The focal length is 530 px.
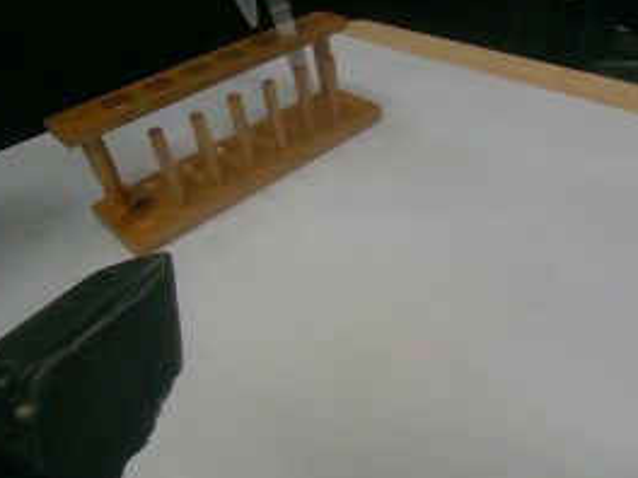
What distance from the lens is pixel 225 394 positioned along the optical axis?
0.277m

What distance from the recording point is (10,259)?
0.392 metres

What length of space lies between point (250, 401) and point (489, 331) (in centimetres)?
13.2

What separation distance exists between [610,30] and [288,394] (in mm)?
2075

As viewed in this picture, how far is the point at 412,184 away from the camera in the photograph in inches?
15.38

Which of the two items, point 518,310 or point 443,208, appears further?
point 443,208

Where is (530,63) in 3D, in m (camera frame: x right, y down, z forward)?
(0.237, -0.196, 0.564)

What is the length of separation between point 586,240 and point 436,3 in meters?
1.416

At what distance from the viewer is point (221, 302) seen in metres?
0.328

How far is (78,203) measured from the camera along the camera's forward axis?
1.430 feet

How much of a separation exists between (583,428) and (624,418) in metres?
0.021

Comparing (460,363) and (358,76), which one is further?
(358,76)

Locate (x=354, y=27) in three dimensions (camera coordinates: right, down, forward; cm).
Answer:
(4.9, -28.7, 71.4)

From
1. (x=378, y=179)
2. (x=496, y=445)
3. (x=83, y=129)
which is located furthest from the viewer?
(x=378, y=179)

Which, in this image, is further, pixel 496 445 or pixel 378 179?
pixel 378 179

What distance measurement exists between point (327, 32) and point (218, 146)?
128 millimetres

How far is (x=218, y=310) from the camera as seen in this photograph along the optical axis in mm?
323

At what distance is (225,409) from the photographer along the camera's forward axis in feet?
0.885

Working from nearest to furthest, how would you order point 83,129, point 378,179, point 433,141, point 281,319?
point 281,319 → point 83,129 → point 378,179 → point 433,141

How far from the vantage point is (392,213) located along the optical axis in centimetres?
36.9

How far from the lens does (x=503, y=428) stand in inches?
9.30

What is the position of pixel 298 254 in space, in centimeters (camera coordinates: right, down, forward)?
(-1.2, 1.0, 35.0)

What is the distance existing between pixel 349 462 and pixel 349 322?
3.28 inches
